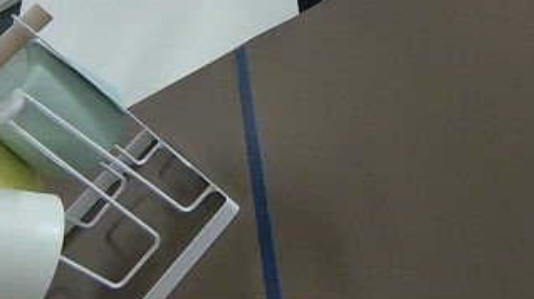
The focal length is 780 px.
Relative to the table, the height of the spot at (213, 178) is 0.000 m.
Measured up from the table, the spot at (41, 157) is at 0.107 m.
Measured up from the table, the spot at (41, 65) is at 0.147 m.
